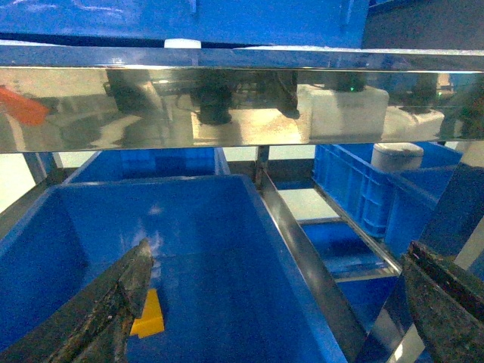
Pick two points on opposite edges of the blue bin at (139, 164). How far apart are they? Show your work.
Actual size ≈ 33.1 cm
Edges: (80, 167), (225, 160)
Size in pixels = √((225 − 80)² + (167 − 160)²) = 145 px
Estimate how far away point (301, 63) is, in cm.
16.8
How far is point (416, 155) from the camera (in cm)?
87.9
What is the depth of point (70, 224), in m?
0.555
